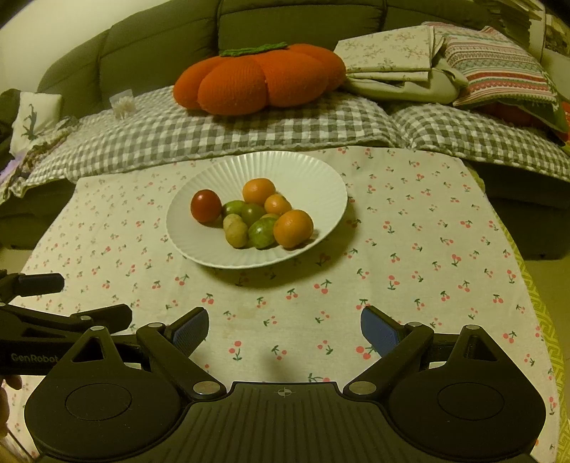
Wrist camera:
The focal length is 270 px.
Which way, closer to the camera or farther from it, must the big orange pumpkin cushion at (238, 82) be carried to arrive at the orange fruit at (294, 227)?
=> closer
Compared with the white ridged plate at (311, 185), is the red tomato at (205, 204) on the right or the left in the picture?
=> left
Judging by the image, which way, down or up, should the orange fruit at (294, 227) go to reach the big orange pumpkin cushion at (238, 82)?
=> up
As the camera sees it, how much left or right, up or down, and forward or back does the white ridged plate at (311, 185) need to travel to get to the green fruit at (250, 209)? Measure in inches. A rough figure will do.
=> left 3; down 1; back 1
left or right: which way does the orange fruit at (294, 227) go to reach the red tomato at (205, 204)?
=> left
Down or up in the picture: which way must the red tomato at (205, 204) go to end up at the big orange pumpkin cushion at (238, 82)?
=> up
